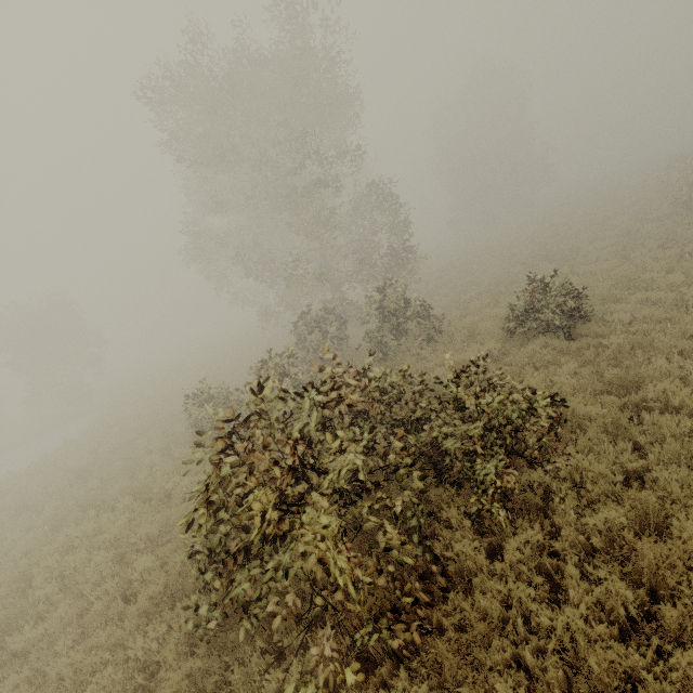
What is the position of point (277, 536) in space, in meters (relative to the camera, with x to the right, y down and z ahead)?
(-0.83, 2.29, 4.18)

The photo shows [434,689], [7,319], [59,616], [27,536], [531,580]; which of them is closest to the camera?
[434,689]

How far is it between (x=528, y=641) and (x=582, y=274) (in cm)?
1447

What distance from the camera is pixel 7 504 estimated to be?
14555 mm

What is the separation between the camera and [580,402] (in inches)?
264

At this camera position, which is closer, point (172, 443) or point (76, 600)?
point (76, 600)

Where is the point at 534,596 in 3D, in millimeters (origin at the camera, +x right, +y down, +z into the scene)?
(2211, 2938, 4078)

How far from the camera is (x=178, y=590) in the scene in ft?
21.1

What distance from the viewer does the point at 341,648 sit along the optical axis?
4.28m

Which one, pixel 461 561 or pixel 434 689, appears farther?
pixel 461 561

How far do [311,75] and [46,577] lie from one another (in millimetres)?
24411

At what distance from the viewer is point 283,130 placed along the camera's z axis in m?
16.9

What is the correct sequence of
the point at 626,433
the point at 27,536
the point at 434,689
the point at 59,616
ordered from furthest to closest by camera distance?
the point at 27,536
the point at 59,616
the point at 626,433
the point at 434,689

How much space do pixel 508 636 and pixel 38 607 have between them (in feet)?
30.5

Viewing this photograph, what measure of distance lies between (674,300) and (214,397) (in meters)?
13.8

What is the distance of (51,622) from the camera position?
6922mm

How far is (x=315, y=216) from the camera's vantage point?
693 inches

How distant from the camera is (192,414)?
12242 millimetres

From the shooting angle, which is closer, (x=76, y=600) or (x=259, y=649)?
(x=259, y=649)

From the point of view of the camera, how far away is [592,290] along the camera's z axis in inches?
479
